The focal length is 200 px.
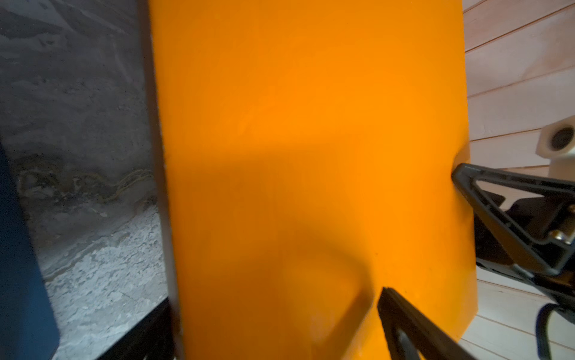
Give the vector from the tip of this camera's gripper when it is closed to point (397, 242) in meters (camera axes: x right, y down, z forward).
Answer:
(0.057, -0.023, 0.005)

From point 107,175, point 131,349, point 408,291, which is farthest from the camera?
point 107,175

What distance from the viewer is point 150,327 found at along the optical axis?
69mm

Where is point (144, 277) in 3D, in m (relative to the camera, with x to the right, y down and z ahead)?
(-0.100, 0.063, 0.146)

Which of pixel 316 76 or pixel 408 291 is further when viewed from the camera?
pixel 408 291

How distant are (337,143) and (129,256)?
0.156 m

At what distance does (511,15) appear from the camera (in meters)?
0.279

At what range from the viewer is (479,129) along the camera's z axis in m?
0.334

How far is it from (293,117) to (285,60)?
0.054 ft

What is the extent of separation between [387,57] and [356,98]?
0.035 meters

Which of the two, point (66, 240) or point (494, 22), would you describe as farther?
point (494, 22)

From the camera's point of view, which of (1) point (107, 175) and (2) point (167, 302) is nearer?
(2) point (167, 302)

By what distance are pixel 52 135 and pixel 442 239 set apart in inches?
10.22

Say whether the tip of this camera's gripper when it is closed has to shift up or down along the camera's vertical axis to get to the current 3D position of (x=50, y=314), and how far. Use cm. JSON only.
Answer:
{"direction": "down", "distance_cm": 2.2}

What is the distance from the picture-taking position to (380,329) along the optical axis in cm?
9.4

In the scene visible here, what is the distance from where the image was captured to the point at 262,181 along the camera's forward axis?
0.060m

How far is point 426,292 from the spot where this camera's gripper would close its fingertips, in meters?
0.093

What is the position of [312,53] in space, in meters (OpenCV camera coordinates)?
(0.010, -0.042, 0.070)

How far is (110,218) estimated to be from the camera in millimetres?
136

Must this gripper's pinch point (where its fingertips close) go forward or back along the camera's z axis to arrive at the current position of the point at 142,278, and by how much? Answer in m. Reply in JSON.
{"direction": "forward", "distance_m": 0.050}

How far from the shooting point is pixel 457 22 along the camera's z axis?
0.504 feet

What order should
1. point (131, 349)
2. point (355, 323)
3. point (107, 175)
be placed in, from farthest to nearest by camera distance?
point (107, 175) > point (355, 323) > point (131, 349)

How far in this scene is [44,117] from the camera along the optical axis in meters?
0.120

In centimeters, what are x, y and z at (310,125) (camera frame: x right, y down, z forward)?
(0.9, -1.9, 6.9)

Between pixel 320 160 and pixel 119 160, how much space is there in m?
0.144

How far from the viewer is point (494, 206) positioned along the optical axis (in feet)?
0.491

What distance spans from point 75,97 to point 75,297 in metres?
0.118
